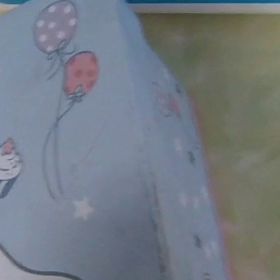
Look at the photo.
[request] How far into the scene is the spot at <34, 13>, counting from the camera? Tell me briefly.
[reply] Looks like 13.5 centimetres.
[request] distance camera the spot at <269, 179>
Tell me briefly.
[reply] Approximately 16.1 centimetres.
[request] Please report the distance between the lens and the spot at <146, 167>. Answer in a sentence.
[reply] It's about 10.4 centimetres away.
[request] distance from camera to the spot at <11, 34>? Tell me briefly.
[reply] 13.7 centimetres or so.
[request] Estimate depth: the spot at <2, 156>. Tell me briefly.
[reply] 12.5 centimetres.
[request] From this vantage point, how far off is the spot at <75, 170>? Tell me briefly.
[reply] About 11.2 centimetres from the camera.
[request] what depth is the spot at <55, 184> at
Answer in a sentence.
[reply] The spot at <55, 184> sits about 11.4 centimetres away.
